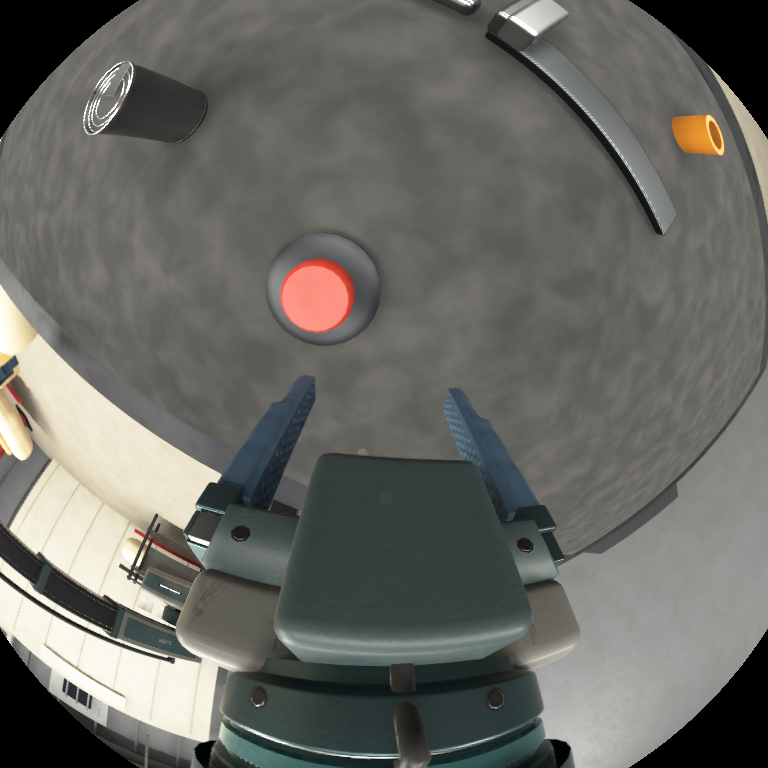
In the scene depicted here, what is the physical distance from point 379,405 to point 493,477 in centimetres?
17.7

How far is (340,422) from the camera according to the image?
276 mm

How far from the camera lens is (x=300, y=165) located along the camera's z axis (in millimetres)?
146

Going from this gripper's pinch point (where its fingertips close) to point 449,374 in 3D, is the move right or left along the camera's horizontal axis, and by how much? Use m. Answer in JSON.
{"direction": "right", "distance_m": 0.061}

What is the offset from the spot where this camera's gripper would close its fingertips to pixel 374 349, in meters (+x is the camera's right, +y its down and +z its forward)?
(-0.006, -0.035, 0.061)

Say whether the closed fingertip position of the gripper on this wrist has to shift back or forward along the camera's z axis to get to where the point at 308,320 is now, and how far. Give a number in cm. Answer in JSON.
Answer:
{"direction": "forward", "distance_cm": 2.1}

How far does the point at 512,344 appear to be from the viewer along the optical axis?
0.225 m

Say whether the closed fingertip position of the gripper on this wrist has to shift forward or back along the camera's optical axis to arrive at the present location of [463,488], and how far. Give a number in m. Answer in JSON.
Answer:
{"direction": "back", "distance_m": 0.126}

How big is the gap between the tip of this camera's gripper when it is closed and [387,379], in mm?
79

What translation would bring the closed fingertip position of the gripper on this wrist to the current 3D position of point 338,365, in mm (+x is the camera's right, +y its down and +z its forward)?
(-38, -23, 70)

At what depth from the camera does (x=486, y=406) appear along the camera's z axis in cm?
26.4

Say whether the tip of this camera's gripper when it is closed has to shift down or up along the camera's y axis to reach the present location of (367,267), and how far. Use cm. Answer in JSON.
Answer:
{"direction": "up", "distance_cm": 9.0}

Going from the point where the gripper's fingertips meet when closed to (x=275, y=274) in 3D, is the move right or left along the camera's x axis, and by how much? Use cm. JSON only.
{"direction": "left", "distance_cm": 8.0}

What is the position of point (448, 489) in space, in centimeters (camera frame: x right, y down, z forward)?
(1.1, 1.8, 4.3)

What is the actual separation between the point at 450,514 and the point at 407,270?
187 millimetres

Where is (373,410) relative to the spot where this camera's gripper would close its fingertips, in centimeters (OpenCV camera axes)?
(-0.8, 1.9, 9.8)

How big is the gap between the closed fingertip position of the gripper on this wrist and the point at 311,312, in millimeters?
78

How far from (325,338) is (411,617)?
0.682ft

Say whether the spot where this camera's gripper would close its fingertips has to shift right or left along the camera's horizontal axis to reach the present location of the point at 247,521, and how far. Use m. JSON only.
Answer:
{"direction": "left", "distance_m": 0.030}

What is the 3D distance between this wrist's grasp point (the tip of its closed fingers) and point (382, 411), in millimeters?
101
